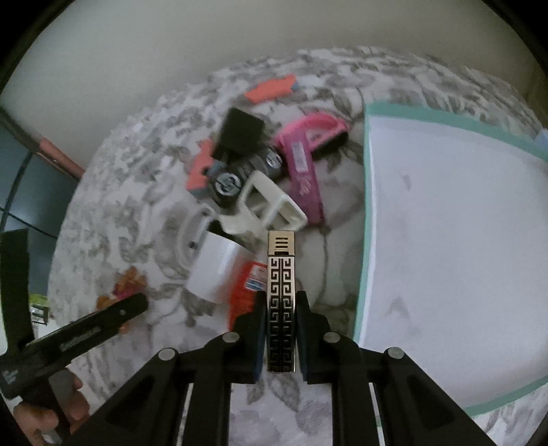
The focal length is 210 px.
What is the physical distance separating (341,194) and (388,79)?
20.4 centimetres

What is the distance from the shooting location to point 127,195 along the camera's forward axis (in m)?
0.276

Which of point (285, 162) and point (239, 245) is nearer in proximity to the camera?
point (239, 245)

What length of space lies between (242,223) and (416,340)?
0.484ft

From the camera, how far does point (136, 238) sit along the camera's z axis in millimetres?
228

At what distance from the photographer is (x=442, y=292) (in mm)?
109

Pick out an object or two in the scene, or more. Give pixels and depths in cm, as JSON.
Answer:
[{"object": "gold-and-black patterned lighter", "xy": [281, 288], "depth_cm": 10.9}]

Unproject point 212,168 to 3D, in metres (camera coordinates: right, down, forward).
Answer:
(-0.064, -0.072, 0.192)

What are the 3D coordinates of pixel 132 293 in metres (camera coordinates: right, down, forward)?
(-0.150, 0.053, 0.175)

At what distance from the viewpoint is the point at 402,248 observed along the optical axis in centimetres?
12.9

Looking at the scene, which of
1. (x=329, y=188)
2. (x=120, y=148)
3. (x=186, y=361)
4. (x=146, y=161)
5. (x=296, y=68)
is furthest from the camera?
(x=120, y=148)

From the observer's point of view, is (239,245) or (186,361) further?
(239,245)

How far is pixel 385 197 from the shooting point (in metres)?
0.144

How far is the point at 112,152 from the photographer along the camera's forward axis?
40.9 cm

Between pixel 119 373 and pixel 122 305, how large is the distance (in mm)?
142

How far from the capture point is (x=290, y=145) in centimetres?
16.0

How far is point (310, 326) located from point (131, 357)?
22.8 cm

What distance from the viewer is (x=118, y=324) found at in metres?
0.124
